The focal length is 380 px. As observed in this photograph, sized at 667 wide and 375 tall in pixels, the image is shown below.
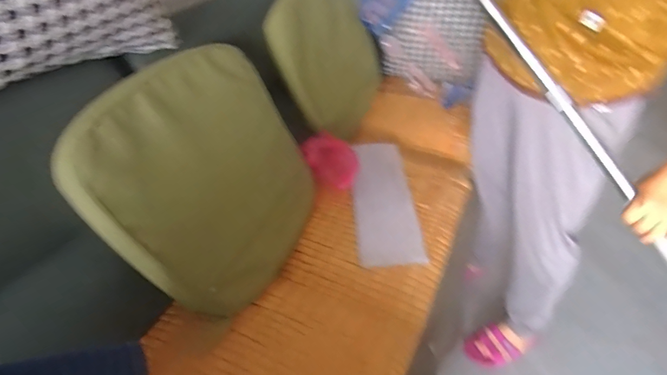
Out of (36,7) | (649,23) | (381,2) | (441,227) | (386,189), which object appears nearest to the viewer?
(36,7)

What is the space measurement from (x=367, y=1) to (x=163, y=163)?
3.202ft

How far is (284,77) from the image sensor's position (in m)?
1.069

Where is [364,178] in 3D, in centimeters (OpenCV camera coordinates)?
(8.5, -2.5, 105.8)

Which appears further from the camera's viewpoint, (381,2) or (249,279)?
(381,2)

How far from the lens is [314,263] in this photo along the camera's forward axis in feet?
2.807

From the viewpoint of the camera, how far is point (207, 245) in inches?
27.63

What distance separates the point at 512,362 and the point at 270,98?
908mm

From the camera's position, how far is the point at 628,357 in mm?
928

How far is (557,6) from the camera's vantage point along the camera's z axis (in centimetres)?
59.8

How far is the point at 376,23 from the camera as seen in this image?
128.5 cm

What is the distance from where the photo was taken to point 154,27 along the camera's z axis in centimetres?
66.5

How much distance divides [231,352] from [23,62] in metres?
0.536

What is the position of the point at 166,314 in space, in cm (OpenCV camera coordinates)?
(-33.3, 25.3, 76.2)

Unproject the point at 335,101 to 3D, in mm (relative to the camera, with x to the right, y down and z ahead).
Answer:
(8, -273, 1207)

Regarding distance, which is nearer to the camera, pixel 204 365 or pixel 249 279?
pixel 204 365

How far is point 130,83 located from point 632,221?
852 millimetres

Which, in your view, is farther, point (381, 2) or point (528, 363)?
point (381, 2)

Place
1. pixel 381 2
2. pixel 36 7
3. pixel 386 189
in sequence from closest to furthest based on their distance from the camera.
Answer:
pixel 36 7
pixel 386 189
pixel 381 2

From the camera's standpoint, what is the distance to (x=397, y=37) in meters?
1.363

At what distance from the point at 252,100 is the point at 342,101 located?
0.456 meters

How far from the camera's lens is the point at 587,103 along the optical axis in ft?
2.079

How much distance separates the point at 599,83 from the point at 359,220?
576mm
